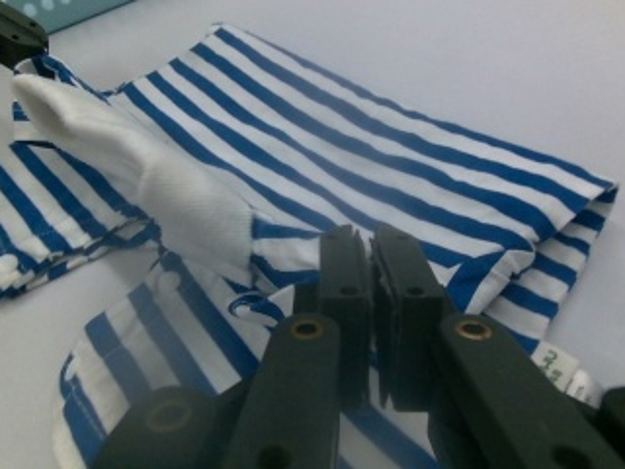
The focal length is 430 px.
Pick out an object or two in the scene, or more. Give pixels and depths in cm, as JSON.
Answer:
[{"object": "small white tag", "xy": [565, 372], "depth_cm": 14.0}]

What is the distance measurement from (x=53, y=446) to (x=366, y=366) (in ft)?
0.444

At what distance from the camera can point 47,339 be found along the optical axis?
0.598ft

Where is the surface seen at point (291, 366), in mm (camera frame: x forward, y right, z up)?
(61, -3, -19)

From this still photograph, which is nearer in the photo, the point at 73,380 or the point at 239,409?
the point at 239,409

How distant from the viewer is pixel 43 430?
0.157 metres

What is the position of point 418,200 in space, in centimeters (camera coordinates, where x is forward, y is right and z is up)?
(20.0, 5.1, 1.6)

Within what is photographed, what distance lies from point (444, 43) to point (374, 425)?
0.249m

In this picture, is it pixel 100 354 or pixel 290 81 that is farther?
pixel 290 81

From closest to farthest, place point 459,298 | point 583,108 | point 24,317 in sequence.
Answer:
point 459,298, point 24,317, point 583,108

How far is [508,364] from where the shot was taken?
2.36 inches

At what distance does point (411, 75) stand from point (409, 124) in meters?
0.050

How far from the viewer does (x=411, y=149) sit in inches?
8.77

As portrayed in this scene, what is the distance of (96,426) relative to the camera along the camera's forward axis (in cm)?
14.3

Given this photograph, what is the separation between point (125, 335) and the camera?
169 millimetres

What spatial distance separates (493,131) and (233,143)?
14.3cm

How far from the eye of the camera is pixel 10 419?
0.532ft

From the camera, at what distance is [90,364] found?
161 mm
